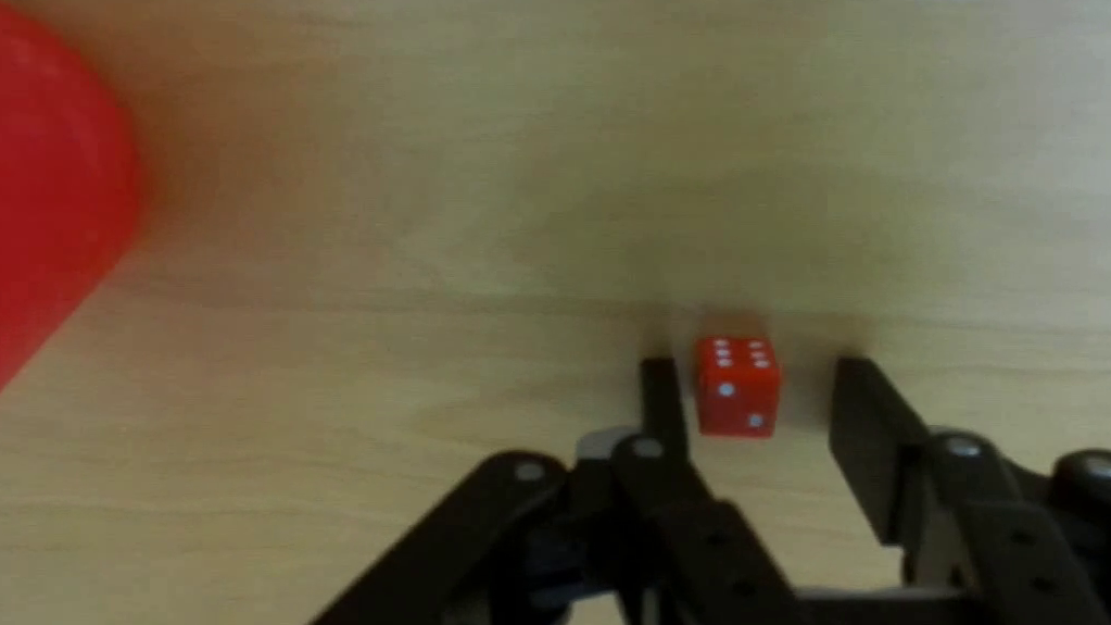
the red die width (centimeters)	1.6
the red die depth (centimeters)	15.6
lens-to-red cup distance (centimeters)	10.9
